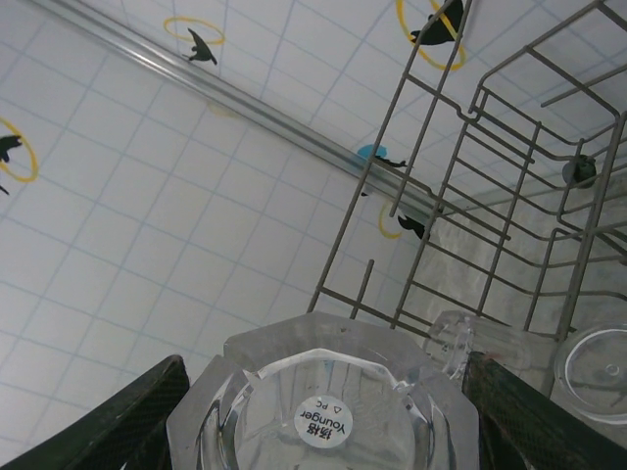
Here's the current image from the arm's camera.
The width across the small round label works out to 0.5 inches.
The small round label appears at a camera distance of 3.4 inches.
